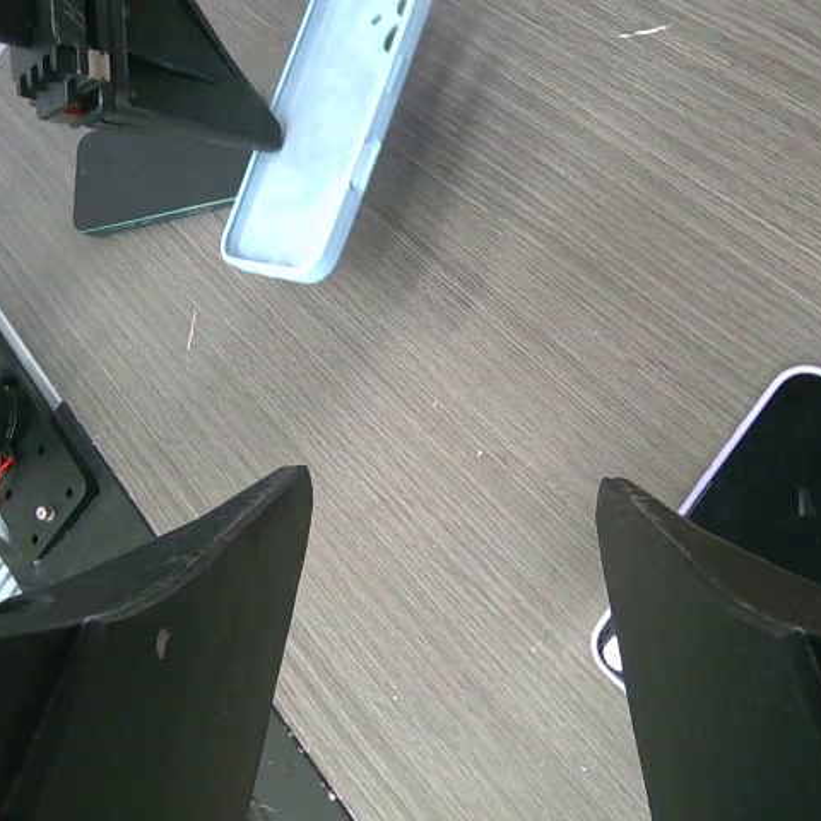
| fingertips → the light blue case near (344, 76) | 0.24 m |
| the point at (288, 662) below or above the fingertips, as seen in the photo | below |
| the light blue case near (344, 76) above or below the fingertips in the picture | above |
